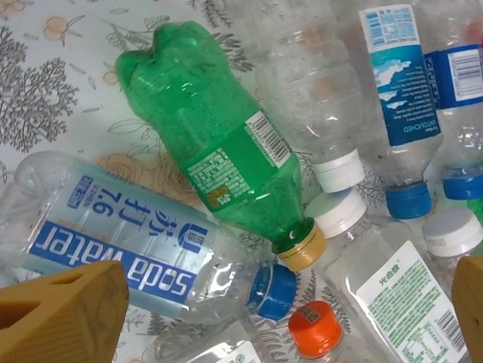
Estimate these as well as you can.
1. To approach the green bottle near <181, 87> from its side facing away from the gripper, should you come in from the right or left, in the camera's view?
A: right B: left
B
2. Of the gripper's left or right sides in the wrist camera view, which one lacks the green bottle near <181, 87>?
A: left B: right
B
